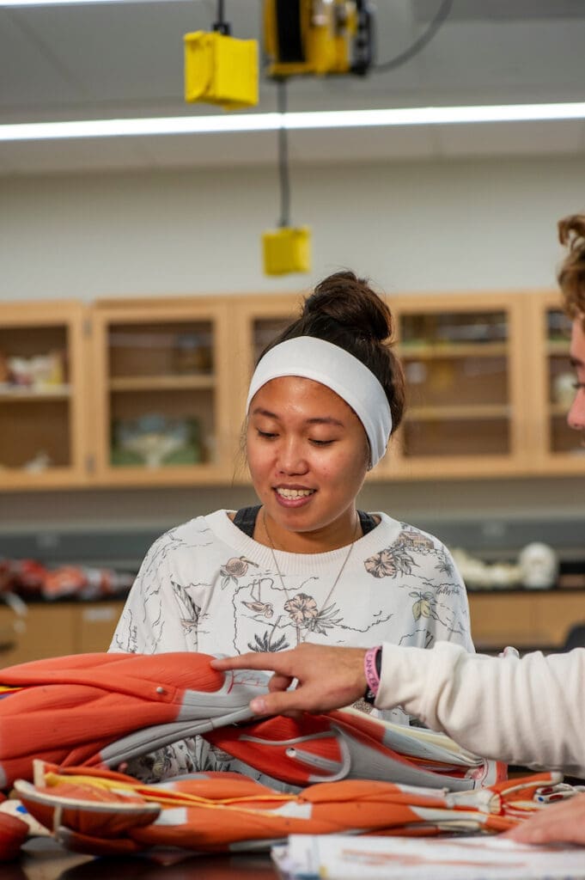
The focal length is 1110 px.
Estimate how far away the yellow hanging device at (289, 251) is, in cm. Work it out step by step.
Opposite edges: (285, 226), (285, 276)
True size: about 20.2 cm
Size in pixels = 276 - 226 = 50 px
Distance = focal length * true size / size in pixels = 1110 * 20.2 / 50 = 448.4 cm
